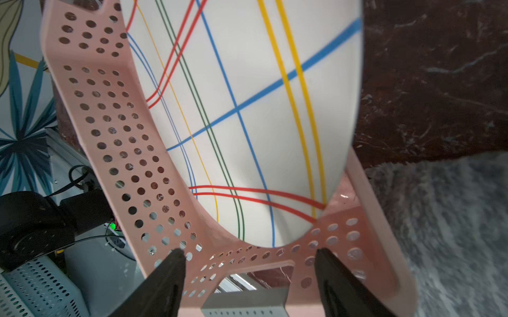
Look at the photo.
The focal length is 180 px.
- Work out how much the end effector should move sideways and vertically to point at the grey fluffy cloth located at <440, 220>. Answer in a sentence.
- That's 97 mm to the right and 19 mm up.
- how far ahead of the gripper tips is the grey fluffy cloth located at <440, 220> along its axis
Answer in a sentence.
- I'd say 6 mm.
